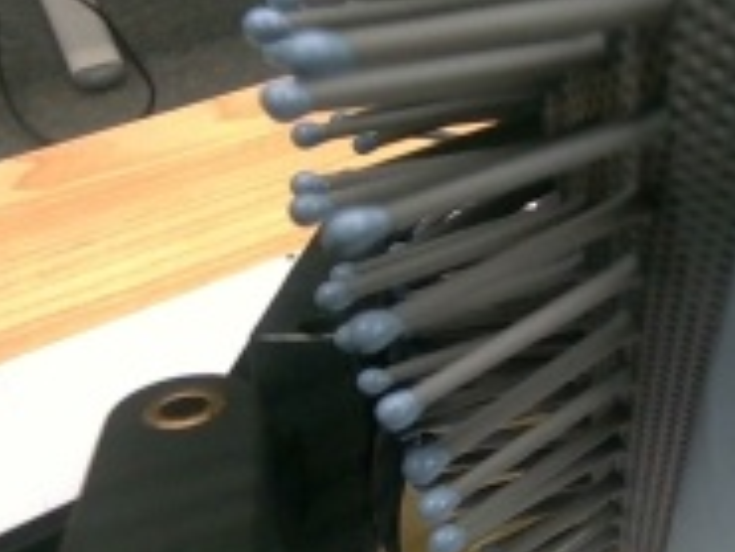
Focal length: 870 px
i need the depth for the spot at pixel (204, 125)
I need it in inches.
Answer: 13.9 inches or so.
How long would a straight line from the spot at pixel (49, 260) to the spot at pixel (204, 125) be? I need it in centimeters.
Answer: approx 7.7 centimeters
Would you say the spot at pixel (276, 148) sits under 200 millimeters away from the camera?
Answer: no
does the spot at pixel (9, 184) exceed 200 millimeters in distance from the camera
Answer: yes
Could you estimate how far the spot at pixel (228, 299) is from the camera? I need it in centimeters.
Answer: The depth is 28.3 centimeters.
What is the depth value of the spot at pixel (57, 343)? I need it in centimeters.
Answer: 27.8 centimeters or so.
